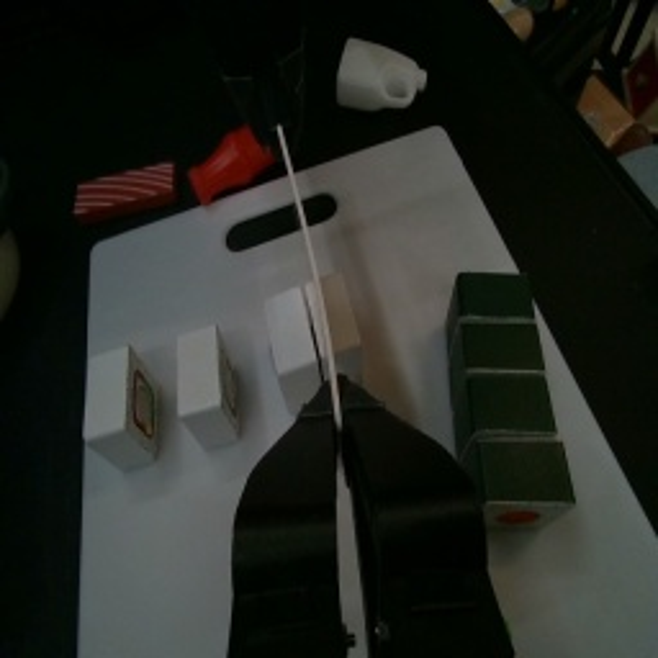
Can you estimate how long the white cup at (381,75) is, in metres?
0.068

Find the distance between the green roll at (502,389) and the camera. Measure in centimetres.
18.0

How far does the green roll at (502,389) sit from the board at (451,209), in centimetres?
12.3

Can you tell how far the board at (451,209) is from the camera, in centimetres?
27.2

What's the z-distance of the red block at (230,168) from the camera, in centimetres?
28.3

